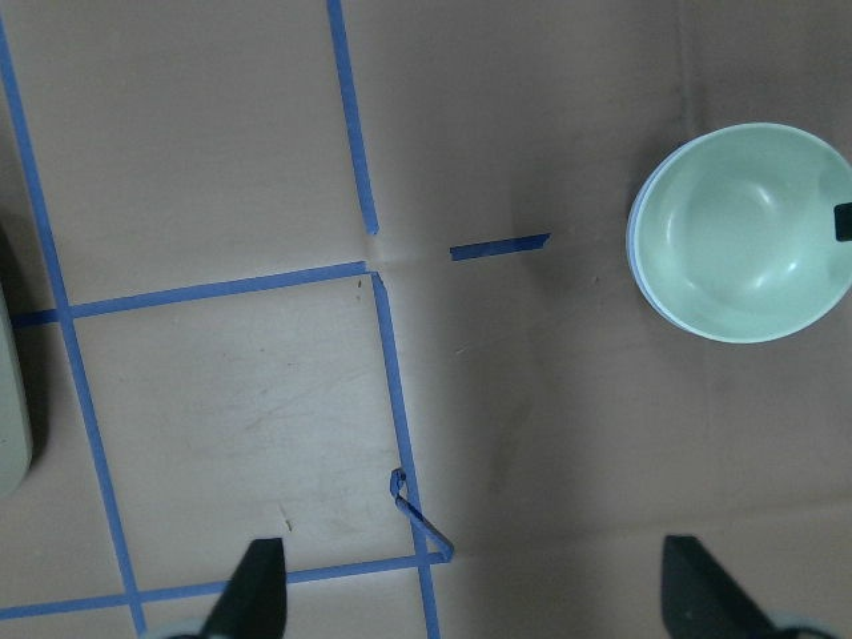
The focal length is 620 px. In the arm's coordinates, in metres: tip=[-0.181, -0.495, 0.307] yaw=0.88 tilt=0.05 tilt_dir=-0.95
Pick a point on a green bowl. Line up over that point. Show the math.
Green bowl: at (738, 256)
Where the gripper would land: (451, 333)
Offset right in the image ≈ 0.208 m
Offset up in the image ≈ 0.056 m
Image right, in the arm's axes = (cos(yaw), sin(yaw)) = (cos(0.88), sin(0.88)) = (0.637, 0.771)
Image up, in the arm's axes = (-sin(yaw), cos(yaw)) = (-0.771, 0.637)
Move = offset right · image right + offset up · image up = 0.208 · (0.637, 0.771) + 0.056 · (-0.771, 0.637) = (0.089, 0.196) m
Target = tip + move = (-0.181, -0.495) + (0.089, 0.196) = (-0.092, -0.299) m
Length of the move = √(0.089² + 0.196²) = 0.215 m
Lined up already (within 0.02 m)? 0.215 ≥ 0.02, so no
